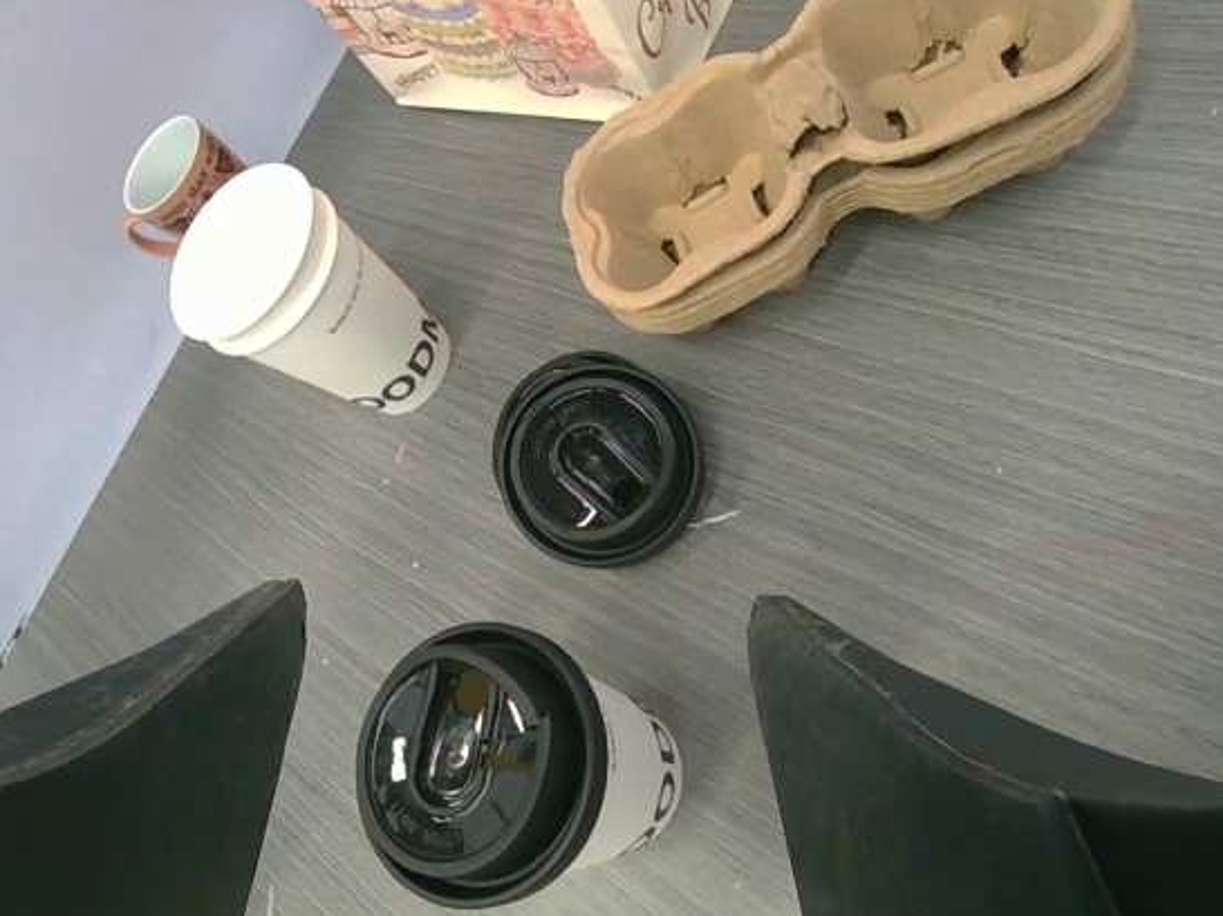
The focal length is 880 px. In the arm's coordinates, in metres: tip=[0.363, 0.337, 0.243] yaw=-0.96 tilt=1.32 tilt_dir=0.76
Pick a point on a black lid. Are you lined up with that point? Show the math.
Black lid: pixel (596, 455)
Spot straight below the gripper: (827, 764)
Gap right in the picture ≈ -0.071 m
Gap up in the picture ≈ 0.125 m
Picture right, in the arm's axes = (cos(yaw), sin(yaw)) = (cos(-0.96), sin(-0.96)) = (0.574, -0.819)
Picture up, in the arm's axes = (-sin(yaw), cos(yaw)) = (0.819, 0.574)
Move = gap right × picture right + gap up × picture up = -0.071 × (0.574, -0.819) + 0.125 × (0.819, 0.574) = (0.062, 0.130) m
Goal = tip + move = (0.363, 0.337) + (0.062, 0.130) = (0.425, 0.467) m
Distance to move = √(0.062² + 0.130²) = 0.144 m
Lined up (within 0.02 m)? 0.144 ≥ 0.02, so no
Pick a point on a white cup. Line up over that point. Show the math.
White cup: pixel (278, 287)
Spot straight below the gripper: (827, 764)
Gap right in the picture ≈ -0.177 m
Gap up in the picture ≈ 0.192 m
Picture right, in the arm's axes = (cos(yaw), sin(yaw)) = (cos(-0.96), sin(-0.96)) = (0.574, -0.819)
Picture up, in the arm's axes = (-sin(yaw), cos(yaw)) = (0.819, 0.574)
Move = gap right × picture right + gap up × picture up = -0.177 × (0.574, -0.819) + 0.192 × (0.819, 0.574) = (0.056, 0.255) m
Goal = tip + move = (0.363, 0.337) + (0.056, 0.255) = (0.419, 0.592) m
Distance to move = √(0.056² + 0.255²) = 0.261 m
Already lined up (within 0.02 m)? 0.261 ≥ 0.02, so no
